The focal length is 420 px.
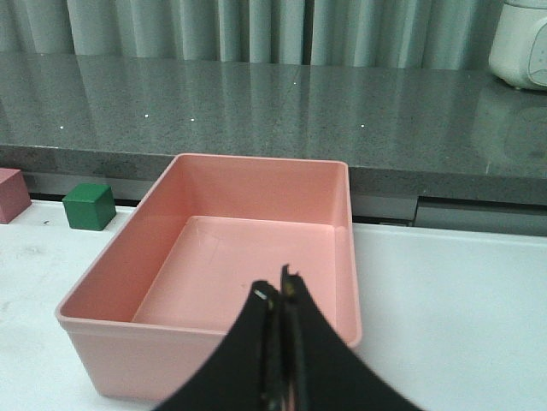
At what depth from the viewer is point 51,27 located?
1.21 meters

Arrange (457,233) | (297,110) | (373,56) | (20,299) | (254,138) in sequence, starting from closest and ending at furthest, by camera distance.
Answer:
(20,299), (457,233), (254,138), (297,110), (373,56)

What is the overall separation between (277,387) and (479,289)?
19.16 inches

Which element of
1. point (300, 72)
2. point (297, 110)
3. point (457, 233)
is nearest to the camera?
point (457, 233)

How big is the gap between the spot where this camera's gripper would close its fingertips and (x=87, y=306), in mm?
307

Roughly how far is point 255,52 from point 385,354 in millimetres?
918

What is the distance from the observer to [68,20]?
1.22m

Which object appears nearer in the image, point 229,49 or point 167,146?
point 167,146

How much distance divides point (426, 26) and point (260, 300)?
1.14 meters

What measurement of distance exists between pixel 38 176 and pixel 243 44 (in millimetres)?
700

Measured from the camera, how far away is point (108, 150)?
0.62 meters

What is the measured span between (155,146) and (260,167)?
0.17 m

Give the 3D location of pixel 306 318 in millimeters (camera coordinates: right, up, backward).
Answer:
(8, -26, -90)

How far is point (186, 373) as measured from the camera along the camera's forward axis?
1.123 ft

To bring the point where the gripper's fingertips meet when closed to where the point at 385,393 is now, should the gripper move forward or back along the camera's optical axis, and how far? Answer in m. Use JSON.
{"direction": "back", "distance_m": 0.051}

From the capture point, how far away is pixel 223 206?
617 mm

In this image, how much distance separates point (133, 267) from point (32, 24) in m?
1.05

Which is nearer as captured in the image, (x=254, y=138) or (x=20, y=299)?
(x=20, y=299)

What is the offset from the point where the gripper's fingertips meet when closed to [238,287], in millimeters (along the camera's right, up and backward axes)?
(-42, -76, -381)

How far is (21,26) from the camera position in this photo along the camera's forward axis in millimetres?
1233

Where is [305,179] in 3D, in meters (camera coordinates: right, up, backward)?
(0.048, 0.022, -0.578)

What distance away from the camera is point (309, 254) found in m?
0.55

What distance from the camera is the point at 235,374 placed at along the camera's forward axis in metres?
0.07

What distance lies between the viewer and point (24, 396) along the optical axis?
1.242 feet

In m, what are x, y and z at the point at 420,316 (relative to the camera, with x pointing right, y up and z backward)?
(0.164, -0.132, -0.464)

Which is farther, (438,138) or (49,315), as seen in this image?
(438,138)

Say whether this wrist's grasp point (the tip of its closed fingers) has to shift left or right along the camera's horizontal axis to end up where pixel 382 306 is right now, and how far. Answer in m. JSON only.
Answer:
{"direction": "right", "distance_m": 0.123}
